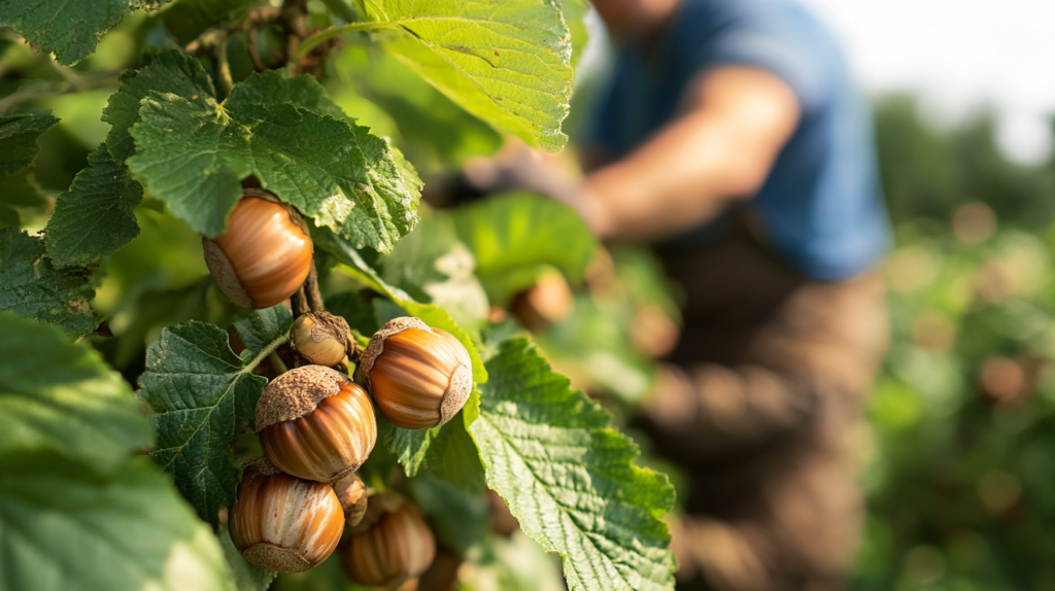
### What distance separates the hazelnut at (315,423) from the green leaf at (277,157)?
about 4.7 centimeters

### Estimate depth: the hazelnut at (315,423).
about 13.0 centimeters

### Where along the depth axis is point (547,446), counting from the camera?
about 16.1 centimeters

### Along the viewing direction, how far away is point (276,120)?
about 14.0 centimeters

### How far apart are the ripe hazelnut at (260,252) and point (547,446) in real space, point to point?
about 7.0 centimeters

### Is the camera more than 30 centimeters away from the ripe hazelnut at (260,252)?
no

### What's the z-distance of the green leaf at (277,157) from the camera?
about 13.5 centimeters

